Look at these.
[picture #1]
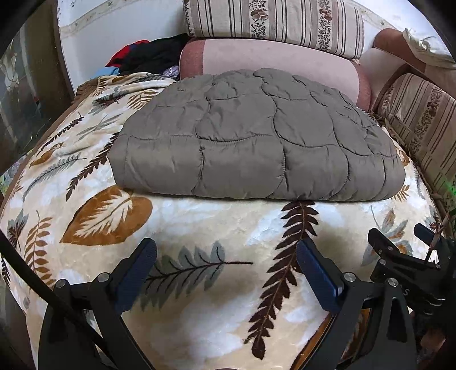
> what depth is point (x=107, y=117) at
From the lens, point (x=107, y=117) is about 41.7 cm away.
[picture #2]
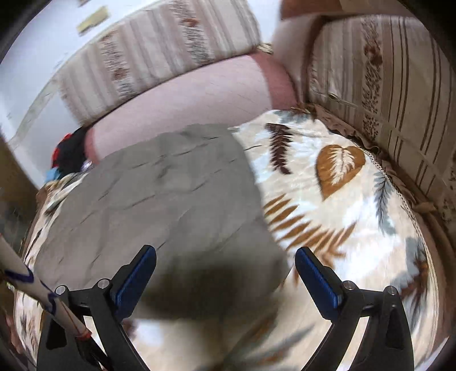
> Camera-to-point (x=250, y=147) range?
The camera is separated from point (x=250, y=147) by 38.7 cm.
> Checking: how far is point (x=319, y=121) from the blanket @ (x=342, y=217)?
Measured point to point, point (x=319, y=121) and the blanket @ (x=342, y=217) are 29.3 cm apart.
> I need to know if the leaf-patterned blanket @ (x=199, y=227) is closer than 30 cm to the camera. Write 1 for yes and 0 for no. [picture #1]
1
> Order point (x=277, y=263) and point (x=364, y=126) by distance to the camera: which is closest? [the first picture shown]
When point (x=277, y=263) and point (x=364, y=126) are compared by distance to the camera, the closer is point (x=277, y=263).
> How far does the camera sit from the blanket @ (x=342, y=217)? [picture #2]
The depth at the blanket @ (x=342, y=217) is 22.0 cm.
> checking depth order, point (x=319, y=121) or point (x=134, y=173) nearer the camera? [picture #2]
In the depth comparison of point (x=319, y=121) and point (x=134, y=173), the closer one is point (x=134, y=173).
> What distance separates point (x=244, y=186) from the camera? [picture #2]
Point (x=244, y=186) is at a depth of 19.6 cm.
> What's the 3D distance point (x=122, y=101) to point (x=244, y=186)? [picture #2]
Straight-line distance, point (x=122, y=101) to point (x=244, y=186): 56.7 cm.
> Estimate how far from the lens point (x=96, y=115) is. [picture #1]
Looking through the camera, point (x=96, y=115) is about 43.2 cm away.
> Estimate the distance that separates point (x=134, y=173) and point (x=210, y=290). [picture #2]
The segment joining point (x=134, y=173) and point (x=210, y=290) has a length of 20.6 cm.
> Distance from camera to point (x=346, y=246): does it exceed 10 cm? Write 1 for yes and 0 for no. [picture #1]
1
